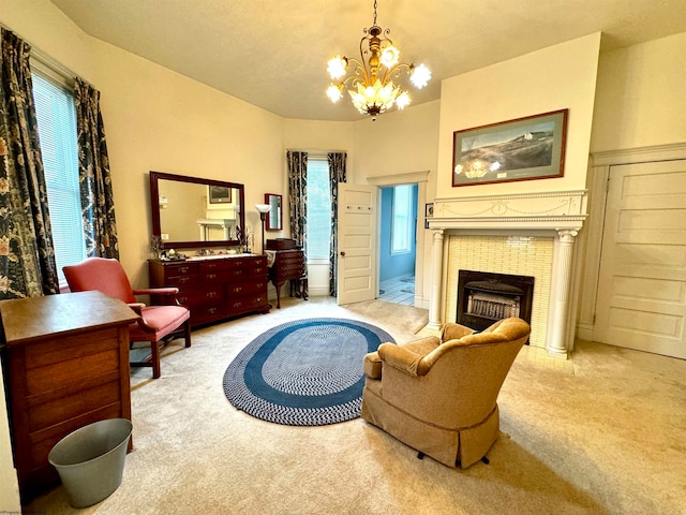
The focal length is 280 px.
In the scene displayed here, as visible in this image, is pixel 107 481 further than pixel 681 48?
No

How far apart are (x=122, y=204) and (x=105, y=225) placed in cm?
42

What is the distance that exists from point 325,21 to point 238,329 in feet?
11.7

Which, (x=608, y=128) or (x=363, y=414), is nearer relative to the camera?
(x=363, y=414)

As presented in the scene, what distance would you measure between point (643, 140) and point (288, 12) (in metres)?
3.80

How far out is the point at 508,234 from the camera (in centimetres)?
332

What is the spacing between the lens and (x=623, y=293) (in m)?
3.18

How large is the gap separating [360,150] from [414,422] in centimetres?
460

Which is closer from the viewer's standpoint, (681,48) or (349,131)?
(681,48)

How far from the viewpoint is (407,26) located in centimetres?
271

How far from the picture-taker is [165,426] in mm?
1912

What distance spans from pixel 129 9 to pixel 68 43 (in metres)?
0.69

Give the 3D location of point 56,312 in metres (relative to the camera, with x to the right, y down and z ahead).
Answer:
(-1.68, 0.32, 1.64)

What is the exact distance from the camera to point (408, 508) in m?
1.36

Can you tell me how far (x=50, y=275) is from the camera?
2.22 metres

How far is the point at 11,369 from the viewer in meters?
1.27

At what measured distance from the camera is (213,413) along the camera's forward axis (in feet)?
6.75

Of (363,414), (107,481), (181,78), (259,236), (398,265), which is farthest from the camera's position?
(398,265)

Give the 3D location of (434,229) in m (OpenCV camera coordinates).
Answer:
(1.23, -0.38, 3.75)

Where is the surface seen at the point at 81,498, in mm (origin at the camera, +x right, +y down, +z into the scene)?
(-1236, 1139, 1322)

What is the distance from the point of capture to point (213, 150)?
412 centimetres

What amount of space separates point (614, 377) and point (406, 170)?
3.67 metres

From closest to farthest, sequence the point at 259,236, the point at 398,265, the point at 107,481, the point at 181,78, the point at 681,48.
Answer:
the point at 107,481
the point at 681,48
the point at 181,78
the point at 259,236
the point at 398,265
